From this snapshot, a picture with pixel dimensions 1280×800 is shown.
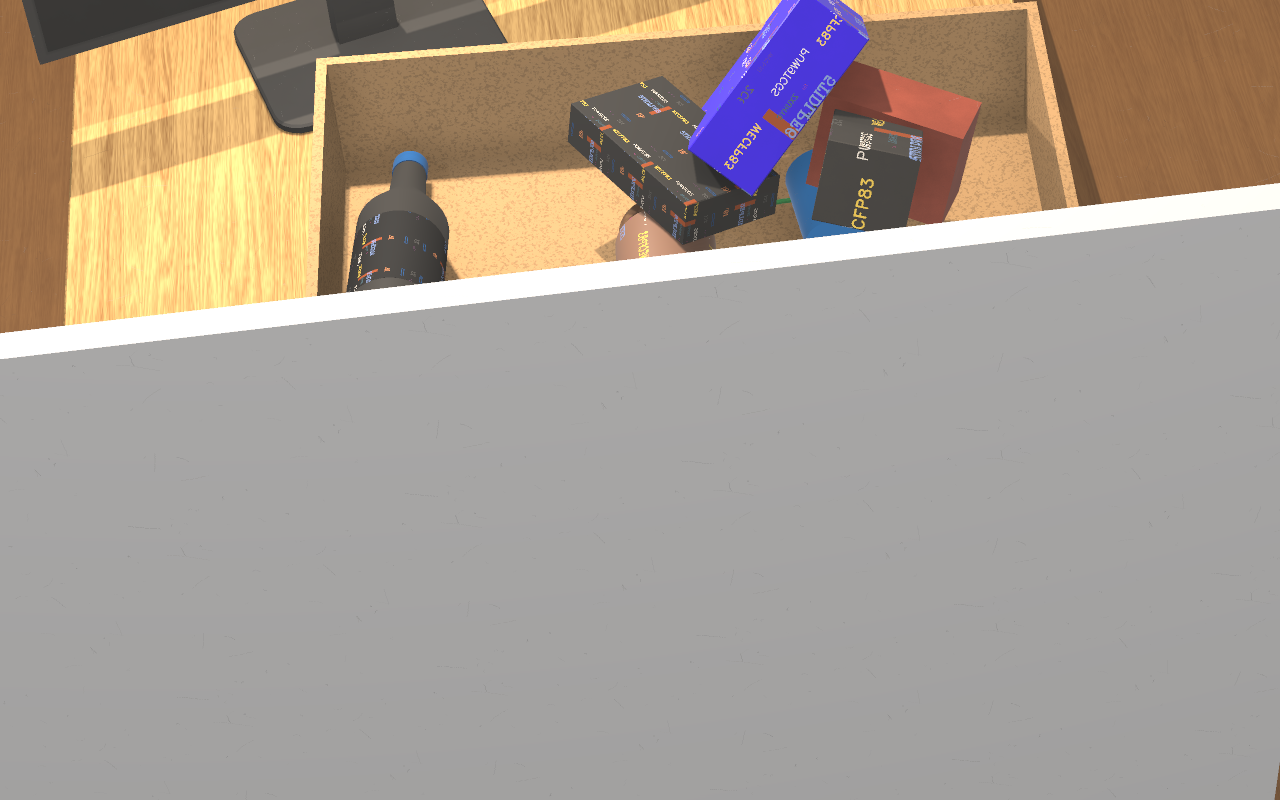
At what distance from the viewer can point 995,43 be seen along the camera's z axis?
256.1 cm

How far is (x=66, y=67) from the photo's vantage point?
3.72 m

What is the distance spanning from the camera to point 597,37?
2.55 m

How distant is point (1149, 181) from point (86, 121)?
130.5 centimetres

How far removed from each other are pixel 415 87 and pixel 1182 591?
928mm

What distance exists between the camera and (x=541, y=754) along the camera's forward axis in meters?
1.96

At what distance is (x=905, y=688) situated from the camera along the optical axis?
1948 millimetres

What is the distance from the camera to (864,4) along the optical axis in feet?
8.99

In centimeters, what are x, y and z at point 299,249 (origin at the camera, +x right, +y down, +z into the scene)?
(-28.6, -12.6, 257.1)

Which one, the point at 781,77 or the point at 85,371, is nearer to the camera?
the point at 85,371

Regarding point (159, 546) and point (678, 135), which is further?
point (678, 135)

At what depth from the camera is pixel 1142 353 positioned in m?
1.75

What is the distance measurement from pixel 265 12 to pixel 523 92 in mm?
323

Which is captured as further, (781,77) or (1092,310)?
(781,77)

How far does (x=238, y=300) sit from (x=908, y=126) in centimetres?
57.7

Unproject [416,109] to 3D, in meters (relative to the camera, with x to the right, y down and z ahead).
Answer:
(-0.189, -0.245, 2.586)

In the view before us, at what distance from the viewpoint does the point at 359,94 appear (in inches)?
101.25

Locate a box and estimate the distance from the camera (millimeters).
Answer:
[776,88], 2362 millimeters
